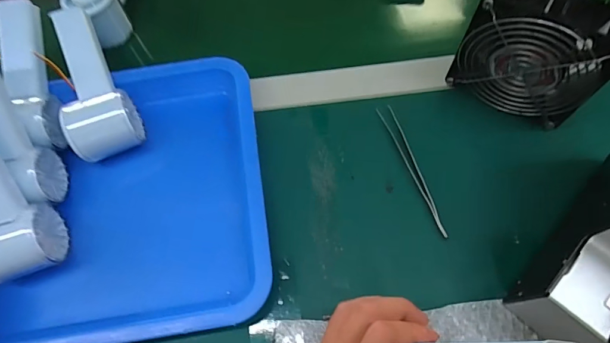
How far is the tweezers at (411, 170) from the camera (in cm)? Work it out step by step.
Edges: (378, 108), (447, 238)
Actual size across the view: about 14.3 cm
Size in the image = sqrt((447 - 378)^2 + (238 - 108)^2) = 147 px
Focal length: about 390 px
Distance from the camera = focal length * actual size / size in the image = 390 * 14.3 / 147 = 37.9 cm
